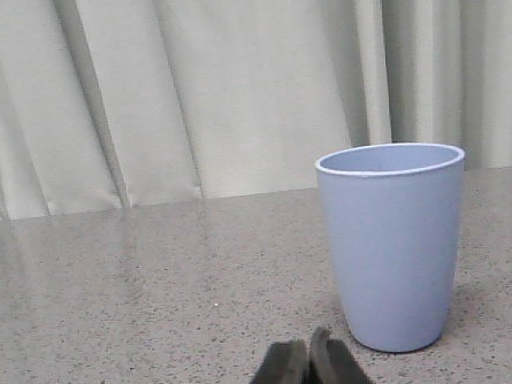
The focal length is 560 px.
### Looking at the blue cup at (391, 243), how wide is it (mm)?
66 mm.

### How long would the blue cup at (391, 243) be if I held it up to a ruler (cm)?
12.1 cm.

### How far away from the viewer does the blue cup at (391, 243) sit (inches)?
10.9 in.

